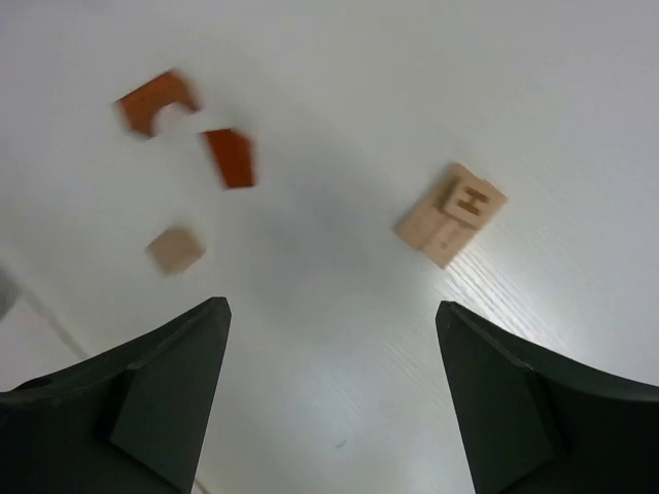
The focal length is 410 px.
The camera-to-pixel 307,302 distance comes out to 0.350 m.
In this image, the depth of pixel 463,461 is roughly 0.335 m.
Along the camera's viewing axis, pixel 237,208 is 0.357 m out.
